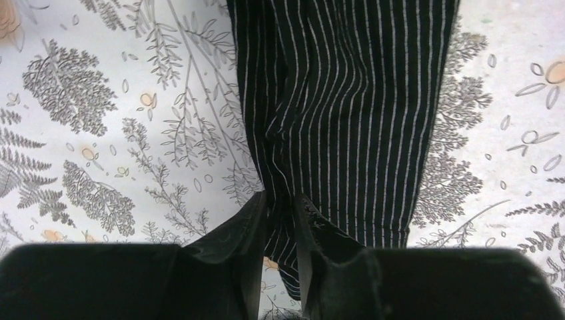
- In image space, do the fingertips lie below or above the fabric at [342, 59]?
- In the camera image, the fingertips are below the fabric at [342, 59].
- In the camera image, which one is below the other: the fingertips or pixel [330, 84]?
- The fingertips appear below pixel [330, 84] in the camera image.
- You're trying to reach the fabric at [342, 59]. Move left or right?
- I'm going with right.
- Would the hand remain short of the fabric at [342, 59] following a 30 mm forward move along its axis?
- yes
